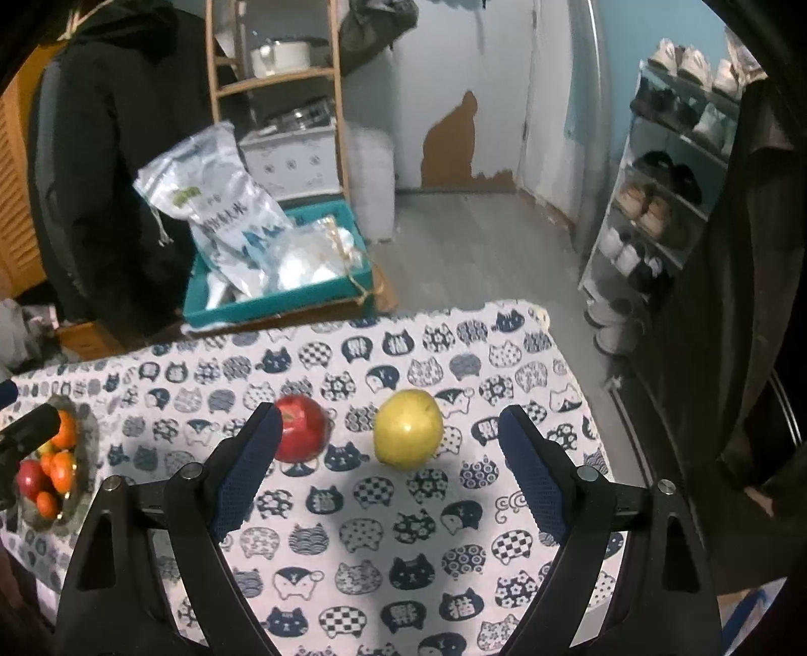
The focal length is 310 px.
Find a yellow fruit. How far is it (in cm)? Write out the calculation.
Location: (407, 431)
Edge pixels: (373, 429), (443, 429)
Size in the image = 443 - 373 = 70 px
Physical size ≈ 6.5 cm
Distance from the camera = focal length × physical size / size in the image = 310 × 6.5 / 70 = 28.8 cm
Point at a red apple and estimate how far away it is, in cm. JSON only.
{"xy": [303, 438], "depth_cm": 27.7}
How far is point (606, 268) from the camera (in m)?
0.916
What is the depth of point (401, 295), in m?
1.016
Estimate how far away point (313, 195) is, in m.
0.686
